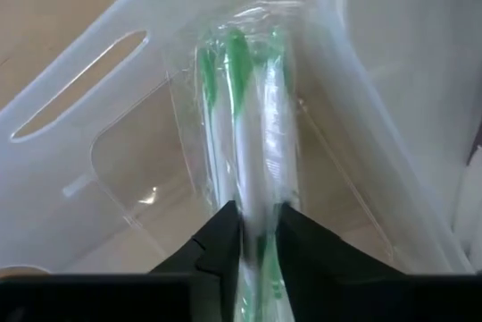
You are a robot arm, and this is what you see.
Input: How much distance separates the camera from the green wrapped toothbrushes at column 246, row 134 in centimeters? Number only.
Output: 10.5
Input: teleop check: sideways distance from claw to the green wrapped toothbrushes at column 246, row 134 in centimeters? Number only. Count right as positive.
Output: -0.4
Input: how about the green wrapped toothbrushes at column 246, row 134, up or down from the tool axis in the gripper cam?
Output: up
